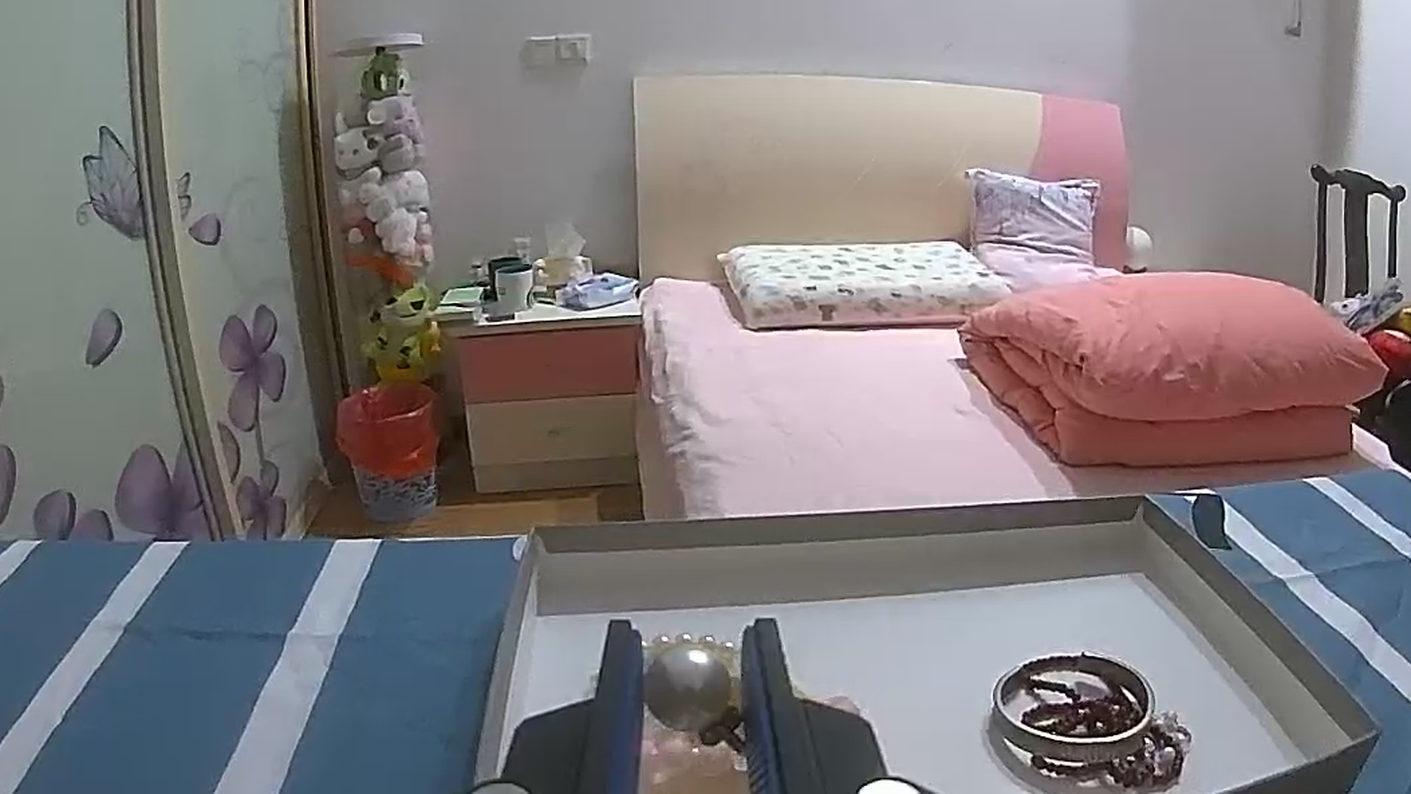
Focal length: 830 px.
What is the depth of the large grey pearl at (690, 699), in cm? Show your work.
True size ≈ 1.4 cm
Edge pixels: (690, 639), (690, 734)
Size in the image = 734 - 639 = 95 px
Depth = focal length * true size / size in the image = 830 * 1.4 / 95 = 12.2 cm
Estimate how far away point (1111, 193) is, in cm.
219.1
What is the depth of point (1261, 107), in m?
2.211
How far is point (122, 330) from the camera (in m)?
1.144
